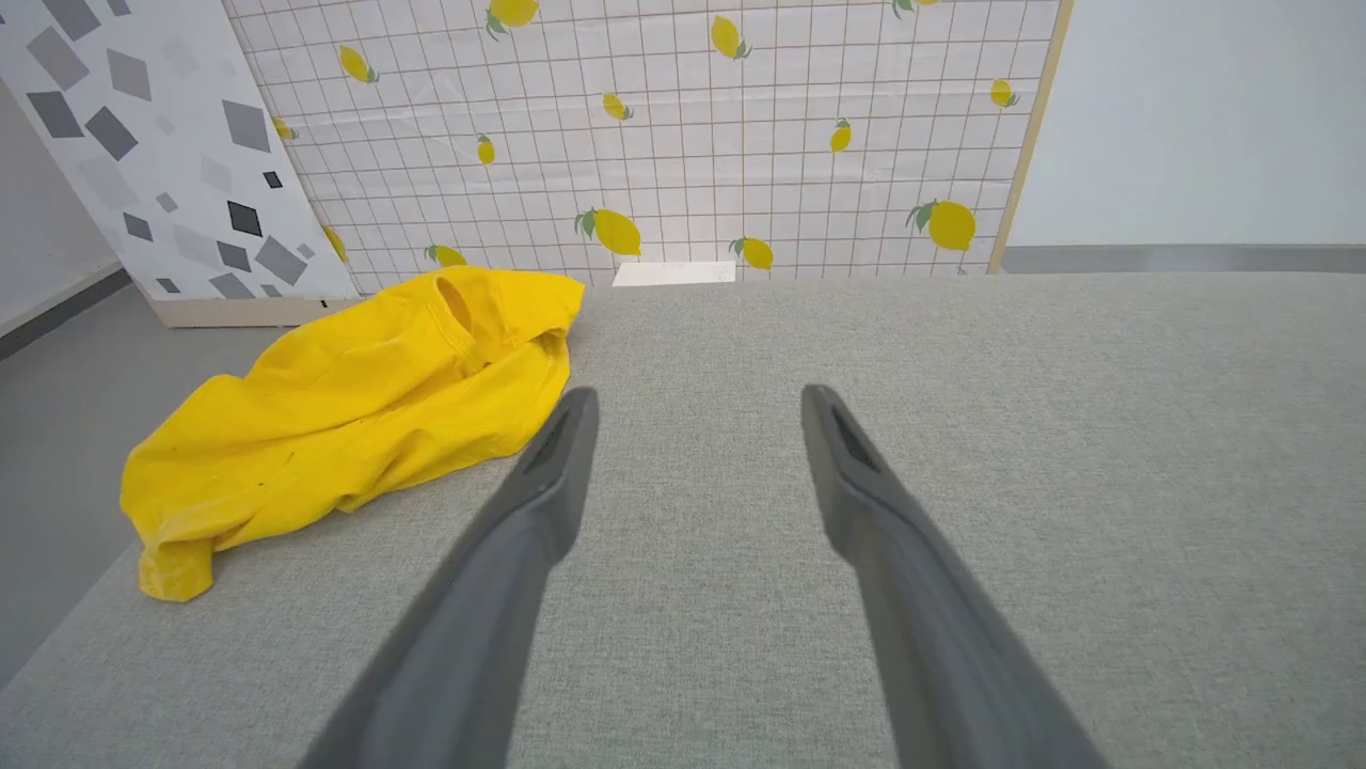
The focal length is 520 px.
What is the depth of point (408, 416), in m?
0.272
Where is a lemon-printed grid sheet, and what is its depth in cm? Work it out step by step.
Pixel: (567, 137)
Opposite edges: (286, 146), (1021, 146)
Apparent span = 1021 - 286 = 735 px
True span ~ 121.9 cm
Depth = focal length * true span / apparent span = 520 * 121.9 / 735 = 86.2 cm
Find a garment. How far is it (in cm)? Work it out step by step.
Pixel: (406, 391)
Opposite edges: (128, 515), (577, 313)
Apparent span = sqrt((577 - 128)**2 + (515 - 313)**2) = 492 px
True span ~ 27.9 cm
Depth = focal length * true span / apparent span = 520 * 27.9 / 492 = 29.5 cm
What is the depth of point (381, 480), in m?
0.264
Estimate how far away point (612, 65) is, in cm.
77.7
